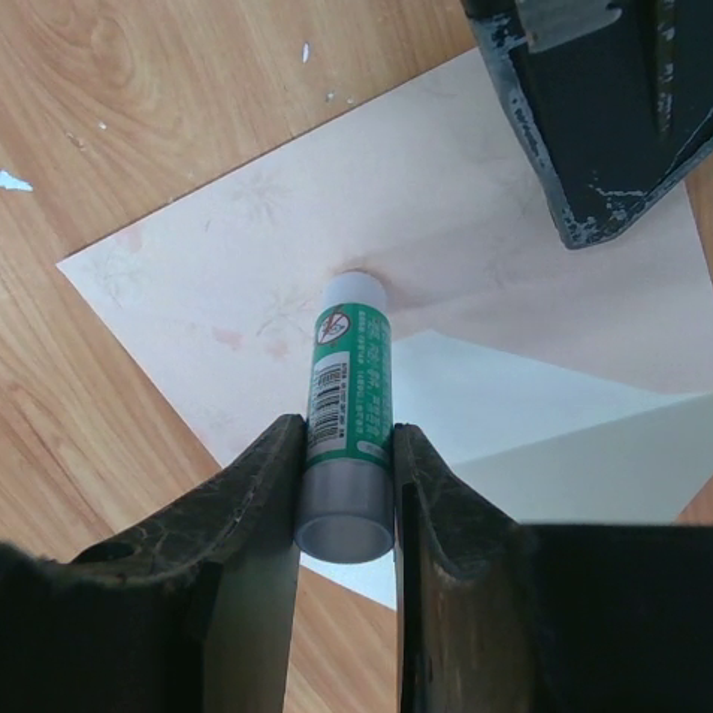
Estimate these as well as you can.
the green glue stick at pixel <350, 381> span across (centimeters): 1.8
closer to camera (the green glue stick at pixel <350, 381> vs the pinkish envelope at pixel <462, 226>): green glue stick
spatial distance the green glue stick at pixel <350, 381> to the pinkish envelope at pixel <462, 226> (centimeters): 5.3
